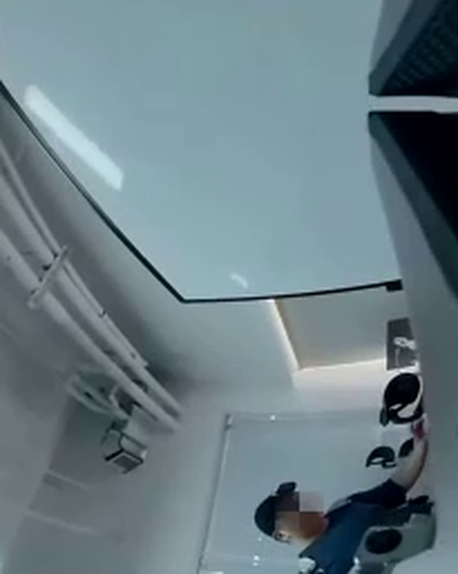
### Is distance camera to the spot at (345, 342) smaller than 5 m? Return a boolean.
true

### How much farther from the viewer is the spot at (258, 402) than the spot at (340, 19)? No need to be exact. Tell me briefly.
Something like 3.0 m.

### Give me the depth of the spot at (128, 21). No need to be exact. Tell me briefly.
Somewhere near 0.3 m.

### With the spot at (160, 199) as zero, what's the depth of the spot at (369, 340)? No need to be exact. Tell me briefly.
Close to 2.1 m.

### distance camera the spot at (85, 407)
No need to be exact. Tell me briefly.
Close to 3.3 m.

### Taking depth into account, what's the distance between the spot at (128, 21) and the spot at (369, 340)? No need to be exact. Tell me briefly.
Around 2.8 m, point to point.

